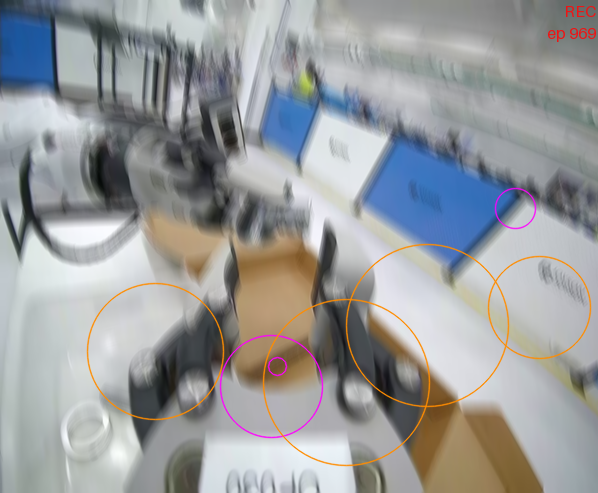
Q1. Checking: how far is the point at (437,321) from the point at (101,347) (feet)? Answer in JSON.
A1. {"estimate_ft": 6.3}

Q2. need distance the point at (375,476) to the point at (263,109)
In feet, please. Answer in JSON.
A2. {"estimate_ft": 16.9}

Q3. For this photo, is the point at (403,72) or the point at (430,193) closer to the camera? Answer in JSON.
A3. {"estimate": "point at (430,193)"}

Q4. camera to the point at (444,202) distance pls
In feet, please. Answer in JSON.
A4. {"estimate_ft": 6.7}

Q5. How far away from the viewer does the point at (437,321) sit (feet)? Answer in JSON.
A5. {"estimate_ft": 5.1}

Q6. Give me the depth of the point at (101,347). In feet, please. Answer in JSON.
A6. {"estimate_ft": 1.0}

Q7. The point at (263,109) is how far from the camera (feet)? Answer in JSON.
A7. {"estimate_ft": 14.5}

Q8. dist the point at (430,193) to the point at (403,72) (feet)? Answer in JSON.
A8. {"estimate_ft": 14.9}

